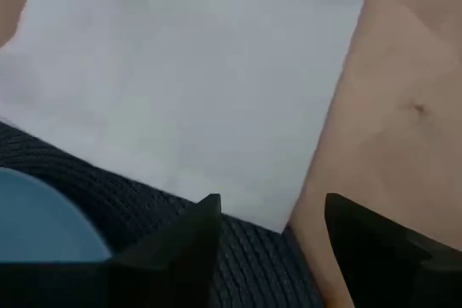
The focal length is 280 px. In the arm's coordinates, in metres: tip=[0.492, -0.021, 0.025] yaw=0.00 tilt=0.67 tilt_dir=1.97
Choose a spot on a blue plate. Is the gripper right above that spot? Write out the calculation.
Blue plate: at (31, 227)
Going straight down, the gripper lands at: (282, 206)
Offset right in the picture ≈ -0.138 m
Offset up in the picture ≈ -0.011 m
Picture right, in the arm's axes = (cos(yaw), sin(yaw)) = (cos(0.00), sin(0.00)) = (1.000, 0.000)
Picture up, in the arm's axes = (-sin(yaw), cos(yaw)) = (0.000, 1.000)
Move = offset right * picture right + offset up * picture up = -0.138 * (1.000, 0.000) + (-0.011) * (0.000, 1.000) = (-0.138, -0.011) m
New position = tip + move = (0.492, -0.021) + (-0.138, -0.011) = (0.354, -0.032) m
Distance to move = sqrt((-0.138)^2 + (-0.011)^2) = 0.138 m
Lined up (within 0.02 m)? 0.138 >= 0.02, so no
